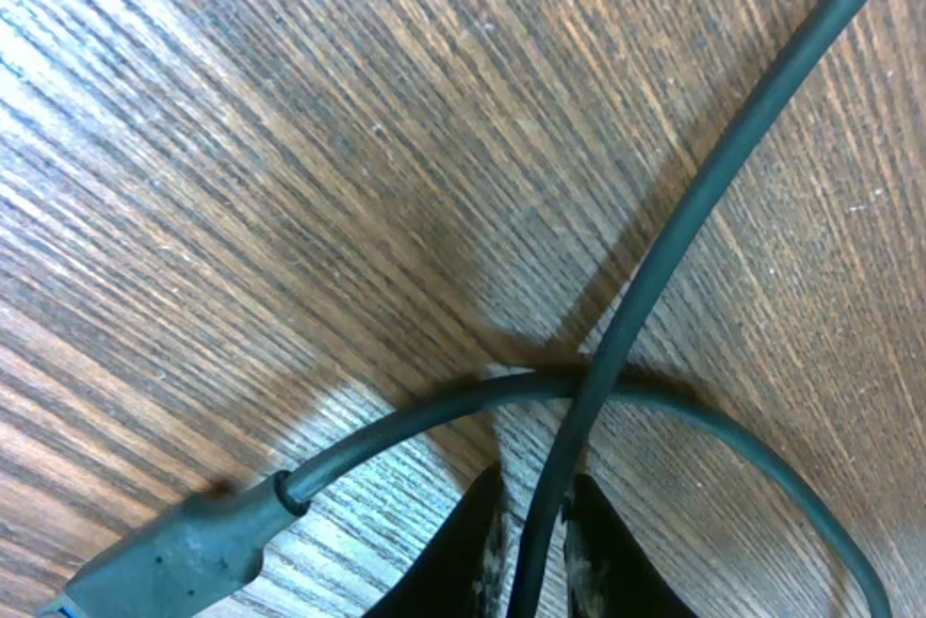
> Where along the depth axis is the black plug, counting from the camera? No need to be exact.
It's 3 inches away.
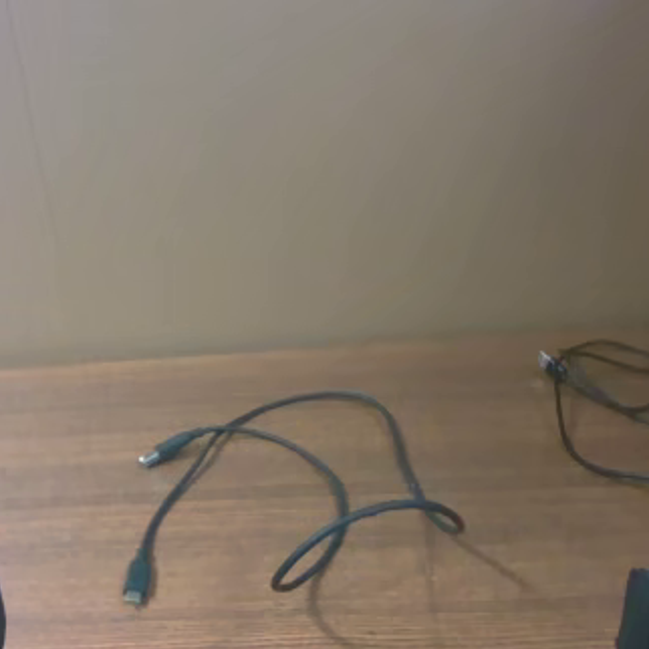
> Where along the depth axis is the small plug near (x=138, y=581), counting from the camera? No need to be exact.
It's 14 inches away.
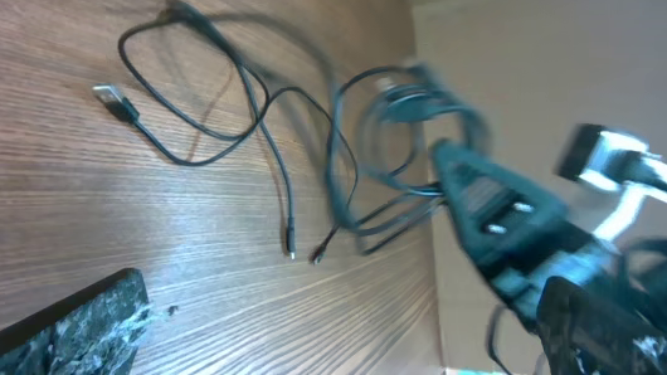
> Where along the depth axis is the small plug near (x=108, y=93), counting from the camera? No need to be exact.
It's 10 inches away.
